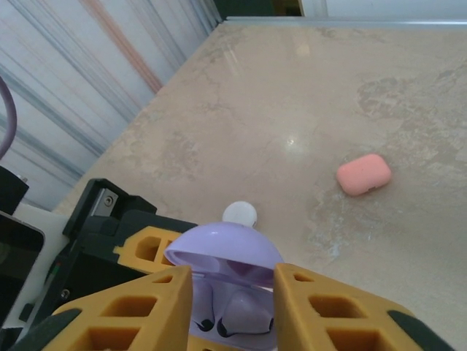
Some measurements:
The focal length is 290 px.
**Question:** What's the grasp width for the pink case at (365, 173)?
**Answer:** Approximately 2.3 inches.

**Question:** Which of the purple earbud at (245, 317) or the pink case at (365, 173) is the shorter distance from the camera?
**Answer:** The purple earbud.

